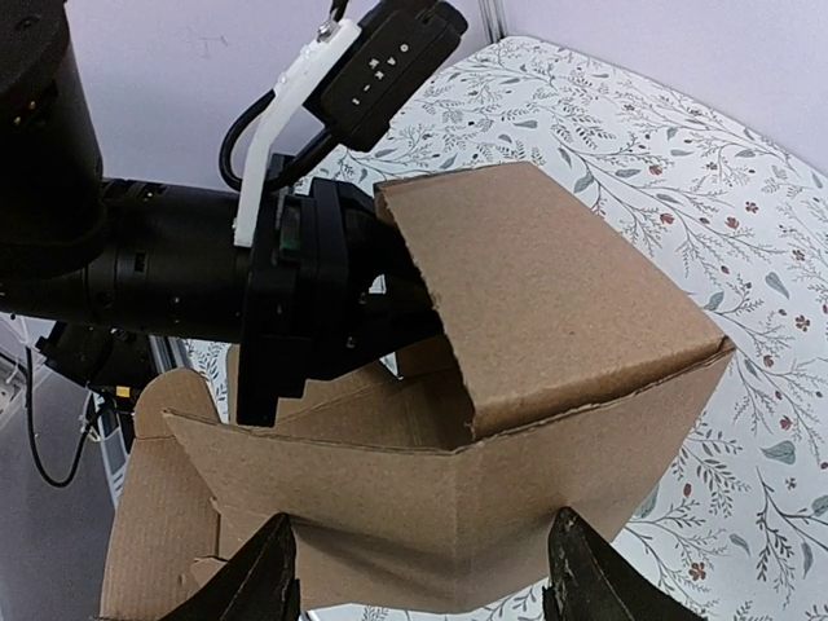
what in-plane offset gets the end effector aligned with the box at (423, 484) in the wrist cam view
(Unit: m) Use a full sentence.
The planar move that aligns the end effector with the box at (423, 484) is 0.000 m right and 0.027 m up.
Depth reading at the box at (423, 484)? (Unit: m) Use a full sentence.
Relative to the camera, the box at (423, 484) sits at a depth of 0.075 m.
